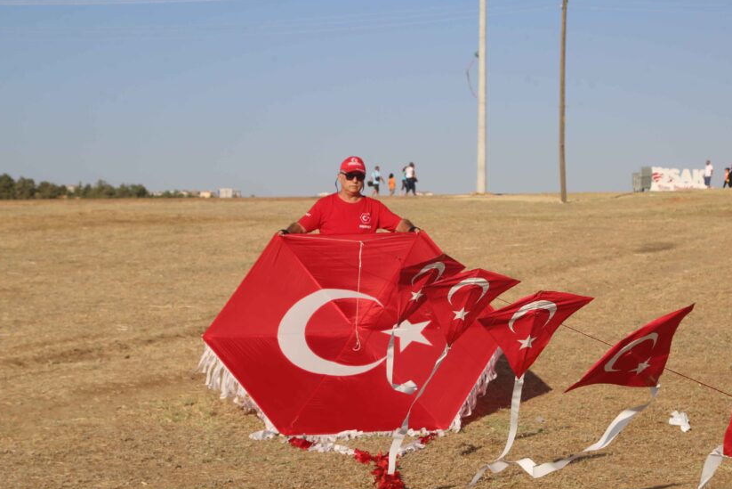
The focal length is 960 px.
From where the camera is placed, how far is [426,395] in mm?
8687

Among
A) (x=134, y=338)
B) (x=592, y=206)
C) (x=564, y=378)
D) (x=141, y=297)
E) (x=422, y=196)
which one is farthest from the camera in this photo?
(x=422, y=196)

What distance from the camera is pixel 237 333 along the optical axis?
8.83 meters

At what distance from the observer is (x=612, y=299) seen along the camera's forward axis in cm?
1574

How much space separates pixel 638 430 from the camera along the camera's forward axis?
856 cm

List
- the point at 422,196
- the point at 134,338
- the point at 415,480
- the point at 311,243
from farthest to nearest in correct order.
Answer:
the point at 422,196 → the point at 134,338 → the point at 311,243 → the point at 415,480

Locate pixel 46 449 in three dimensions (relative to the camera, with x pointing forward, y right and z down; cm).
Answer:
(814, -269, 172)

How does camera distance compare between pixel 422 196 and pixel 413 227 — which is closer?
pixel 413 227

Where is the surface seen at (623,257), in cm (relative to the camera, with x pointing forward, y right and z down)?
(2107, 567, 29)

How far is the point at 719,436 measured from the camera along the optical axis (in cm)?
833

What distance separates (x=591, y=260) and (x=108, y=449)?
14.6m

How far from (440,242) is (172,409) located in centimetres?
1570

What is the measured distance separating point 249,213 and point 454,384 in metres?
26.0

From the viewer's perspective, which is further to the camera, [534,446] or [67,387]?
[67,387]

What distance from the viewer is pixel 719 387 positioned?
9.92m

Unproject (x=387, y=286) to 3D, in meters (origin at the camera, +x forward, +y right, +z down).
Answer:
(8.86, 0.20, 0.39)

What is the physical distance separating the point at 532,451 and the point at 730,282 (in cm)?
1001

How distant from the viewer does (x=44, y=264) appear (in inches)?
822

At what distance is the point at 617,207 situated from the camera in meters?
37.8

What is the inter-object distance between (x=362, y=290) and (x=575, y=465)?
8.21 feet

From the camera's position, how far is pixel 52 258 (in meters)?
21.8

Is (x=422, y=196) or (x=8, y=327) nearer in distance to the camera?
(x=8, y=327)

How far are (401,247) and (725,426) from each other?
132 inches
